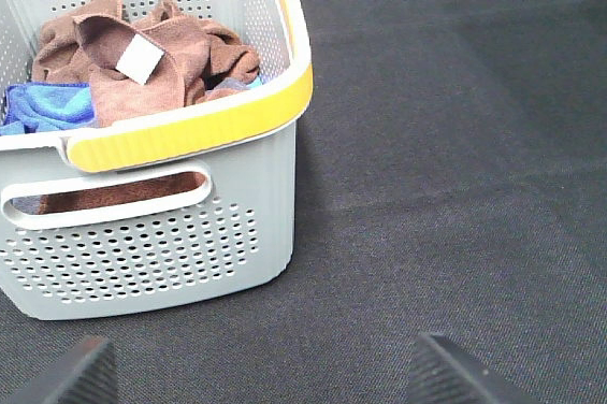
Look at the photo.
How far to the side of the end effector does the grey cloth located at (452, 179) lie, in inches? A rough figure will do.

right 7 in

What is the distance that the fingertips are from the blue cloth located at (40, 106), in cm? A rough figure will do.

43 cm

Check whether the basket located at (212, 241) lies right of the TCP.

no

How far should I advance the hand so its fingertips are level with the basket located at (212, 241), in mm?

241 mm

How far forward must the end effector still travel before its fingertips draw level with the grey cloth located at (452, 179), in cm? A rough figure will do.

38 cm

